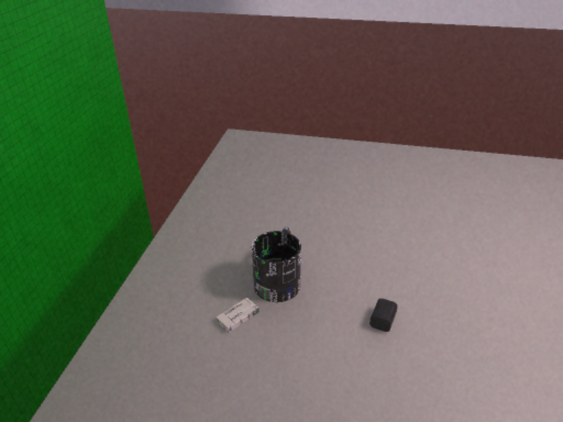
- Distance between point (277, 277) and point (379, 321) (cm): 15.6
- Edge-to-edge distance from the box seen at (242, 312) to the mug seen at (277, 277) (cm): 2.0
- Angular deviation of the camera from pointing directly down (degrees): 54
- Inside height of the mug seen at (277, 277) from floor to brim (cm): 7.6
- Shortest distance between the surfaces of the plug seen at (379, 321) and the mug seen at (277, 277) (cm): 11.8
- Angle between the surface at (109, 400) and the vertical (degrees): 90
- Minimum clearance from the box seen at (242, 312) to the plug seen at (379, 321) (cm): 16.0
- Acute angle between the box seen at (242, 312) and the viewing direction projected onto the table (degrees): 48
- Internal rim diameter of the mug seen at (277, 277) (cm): 6.8
